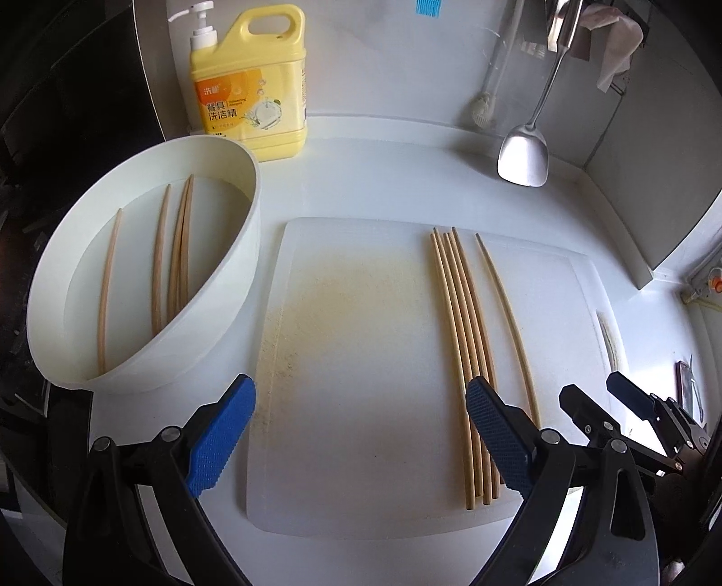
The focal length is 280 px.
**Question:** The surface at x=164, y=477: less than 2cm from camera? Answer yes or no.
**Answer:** No

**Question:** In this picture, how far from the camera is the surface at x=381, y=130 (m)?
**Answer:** 0.364

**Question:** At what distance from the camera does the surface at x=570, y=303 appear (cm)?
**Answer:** 24.0

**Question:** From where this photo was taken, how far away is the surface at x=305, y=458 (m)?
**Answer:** 0.161

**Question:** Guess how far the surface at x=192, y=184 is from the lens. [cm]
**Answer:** 26.5

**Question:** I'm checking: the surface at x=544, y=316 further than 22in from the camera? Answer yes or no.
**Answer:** No

